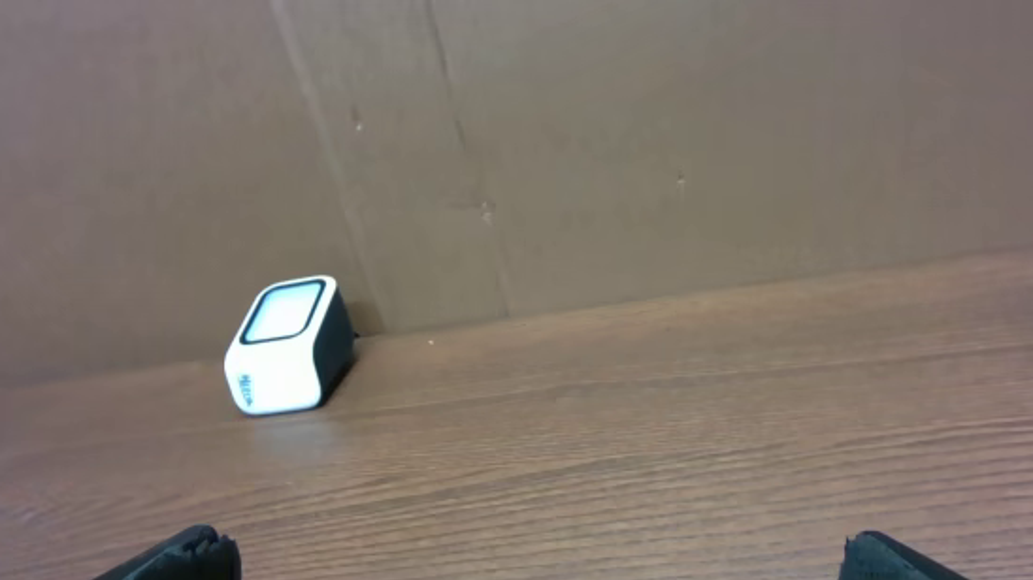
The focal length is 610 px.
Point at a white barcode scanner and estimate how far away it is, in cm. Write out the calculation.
Pixel: (289, 356)
Endpoints: (224, 359), (354, 333)
Size in the image = √((354 - 224)² + (359 - 333)²) = 133 px
True size ≈ 12.1 cm
Distance from the camera = focal length · true size / size in the image = 610 · 12.1 / 133 = 55.5 cm
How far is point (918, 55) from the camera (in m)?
0.50
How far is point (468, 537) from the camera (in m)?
0.37
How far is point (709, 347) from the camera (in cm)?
51.5
